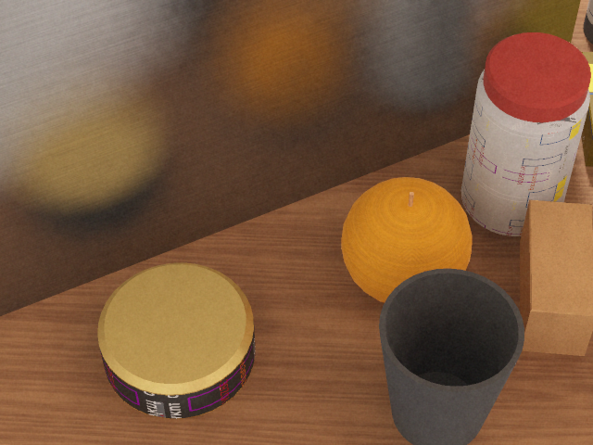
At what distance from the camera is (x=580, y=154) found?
0.816 m

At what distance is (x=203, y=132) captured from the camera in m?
0.704

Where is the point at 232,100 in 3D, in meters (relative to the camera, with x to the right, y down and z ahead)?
(-0.035, -0.066, 0.696)

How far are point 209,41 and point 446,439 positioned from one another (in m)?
0.241

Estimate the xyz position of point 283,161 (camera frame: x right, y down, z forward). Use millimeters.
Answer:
(-7, -36, 757)

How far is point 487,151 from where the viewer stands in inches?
28.51

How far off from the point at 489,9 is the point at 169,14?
0.208 meters

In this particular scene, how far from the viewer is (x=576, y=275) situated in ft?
2.320

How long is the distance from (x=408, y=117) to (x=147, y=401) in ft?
0.777

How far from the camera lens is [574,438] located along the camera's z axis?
0.694 meters

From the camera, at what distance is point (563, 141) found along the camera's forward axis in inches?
27.78

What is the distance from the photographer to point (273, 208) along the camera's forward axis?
31.01 inches

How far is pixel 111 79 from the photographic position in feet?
2.108

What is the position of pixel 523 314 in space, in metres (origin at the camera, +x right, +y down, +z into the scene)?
(0.129, 0.052, 0.727)

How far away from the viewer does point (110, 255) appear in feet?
2.456

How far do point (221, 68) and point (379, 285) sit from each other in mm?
147

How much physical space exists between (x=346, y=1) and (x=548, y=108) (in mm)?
121

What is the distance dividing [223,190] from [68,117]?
0.131 m
